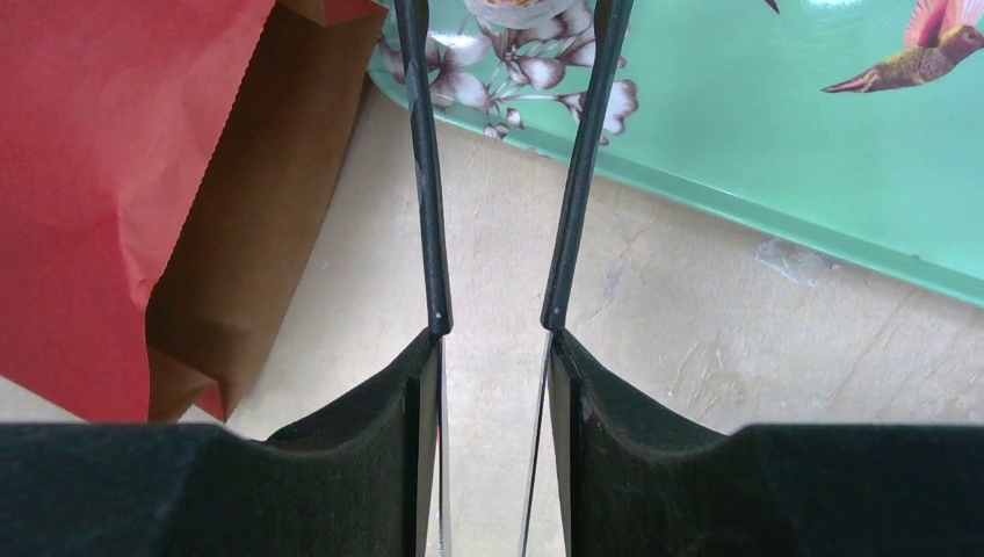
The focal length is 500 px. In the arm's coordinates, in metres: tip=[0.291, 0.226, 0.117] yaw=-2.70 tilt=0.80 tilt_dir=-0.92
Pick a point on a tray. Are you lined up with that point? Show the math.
Tray: at (841, 167)
Spot straight below the gripper: (541, 292)
Gap right in the image ≈ 0.131 m
Gap up in the image ≈ 0.057 m
Image right, in the arm's axes = (cos(yaw), sin(yaw)) = (cos(-2.70), sin(-2.70)) = (-0.904, -0.427)
Image up, in the arm's axes = (-sin(yaw), cos(yaw)) = (0.427, -0.904)
Move = gap right × image right + gap up × image up = 0.131 × (-0.904, -0.427) + 0.057 × (0.427, -0.904) = (-0.094, -0.107) m
New position = tip + move = (0.291, 0.226) + (-0.094, -0.107) = (0.197, 0.119) m
Length of the move = √((-0.094)² + (-0.107)²) = 0.142 m
Lined up (within 0.02 m)? 0.142 ≥ 0.02, so no
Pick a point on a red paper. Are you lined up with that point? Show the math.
Red paper: at (124, 69)
Spot straight below the gripper: (541, 292)
Gap right in the image ≈ -0.135 m
Gap up in the image ≈ 0.089 m
Image right, in the arm's axes = (cos(yaw), sin(yaw)) = (cos(-2.70), sin(-2.70)) = (-0.904, -0.427)
Image up, in the arm's axes = (-sin(yaw), cos(yaw)) = (0.427, -0.904)
Move = gap right × image right + gap up × image up = -0.135 × (-0.904, -0.427) + 0.089 × (0.427, -0.904) = (0.160, -0.023) m
New position = tip + move = (0.291, 0.226) + (0.160, -0.023) = (0.451, 0.203) m
Length of the move = √(0.160² + (-0.023)²) = 0.162 m
Lined up (within 0.02 m)? 0.162 ≥ 0.02, so no
